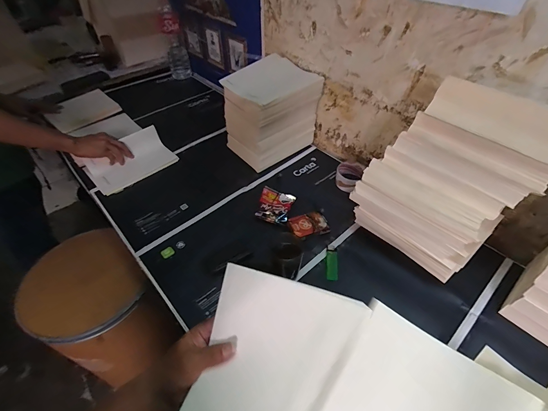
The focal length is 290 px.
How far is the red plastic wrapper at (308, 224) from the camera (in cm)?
69.7
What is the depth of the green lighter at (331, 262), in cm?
63.6
